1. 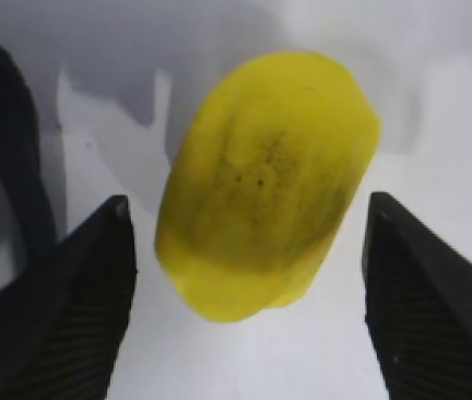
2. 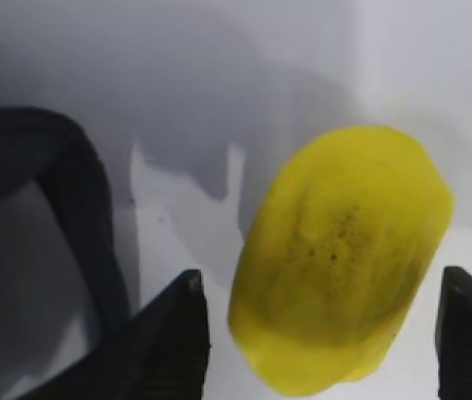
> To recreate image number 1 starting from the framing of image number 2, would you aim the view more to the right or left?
right
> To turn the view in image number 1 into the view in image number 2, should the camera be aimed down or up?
up
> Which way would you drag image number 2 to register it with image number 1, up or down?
up
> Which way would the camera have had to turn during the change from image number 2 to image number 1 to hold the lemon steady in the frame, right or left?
left
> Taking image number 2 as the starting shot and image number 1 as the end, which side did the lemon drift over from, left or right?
right
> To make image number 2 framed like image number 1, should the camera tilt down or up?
down
